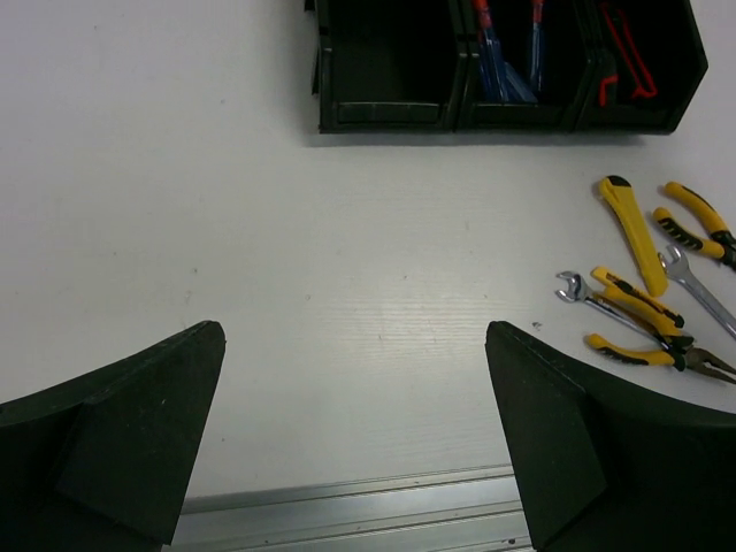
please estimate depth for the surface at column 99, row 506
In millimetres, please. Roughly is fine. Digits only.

82

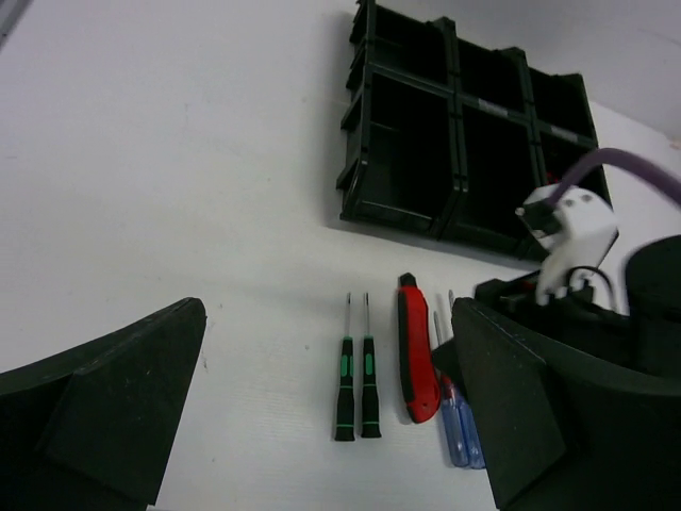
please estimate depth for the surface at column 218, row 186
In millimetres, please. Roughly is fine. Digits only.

432

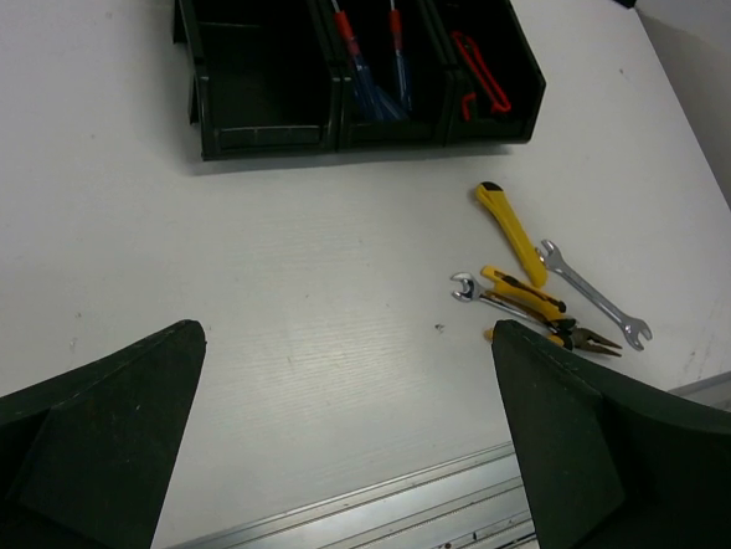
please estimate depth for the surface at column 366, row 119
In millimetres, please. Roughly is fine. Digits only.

482

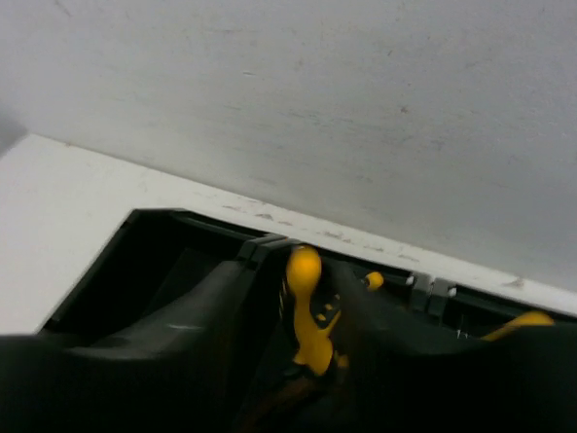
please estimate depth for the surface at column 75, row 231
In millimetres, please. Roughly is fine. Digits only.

421

